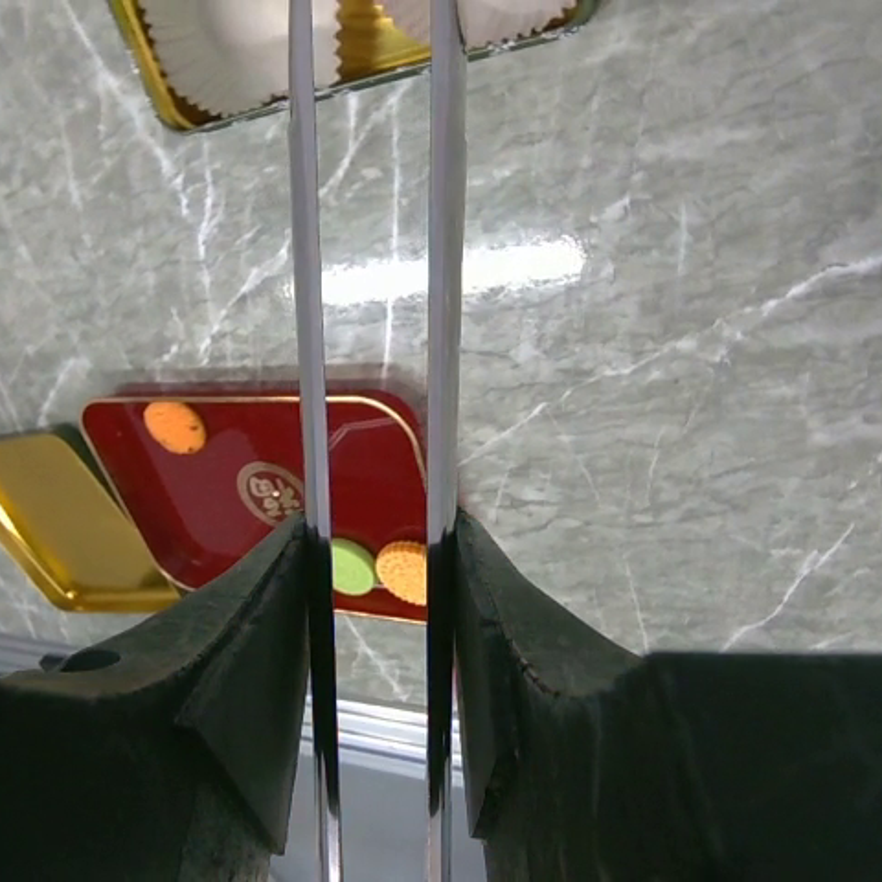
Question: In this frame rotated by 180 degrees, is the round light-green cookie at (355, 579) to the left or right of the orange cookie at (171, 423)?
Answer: left

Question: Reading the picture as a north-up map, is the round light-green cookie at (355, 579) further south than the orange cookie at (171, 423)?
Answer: yes

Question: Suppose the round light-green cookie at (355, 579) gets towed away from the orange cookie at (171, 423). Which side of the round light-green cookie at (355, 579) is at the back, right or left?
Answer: left

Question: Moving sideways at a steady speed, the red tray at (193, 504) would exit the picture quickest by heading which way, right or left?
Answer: left

